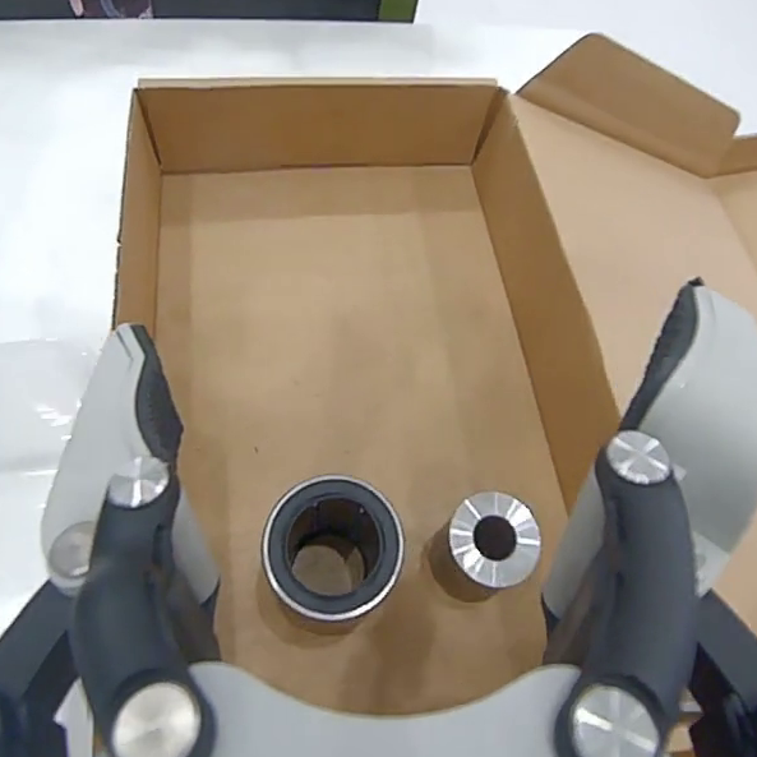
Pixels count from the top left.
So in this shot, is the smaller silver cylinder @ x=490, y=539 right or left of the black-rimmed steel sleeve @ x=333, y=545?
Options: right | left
right
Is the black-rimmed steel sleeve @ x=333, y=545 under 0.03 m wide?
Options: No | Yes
No
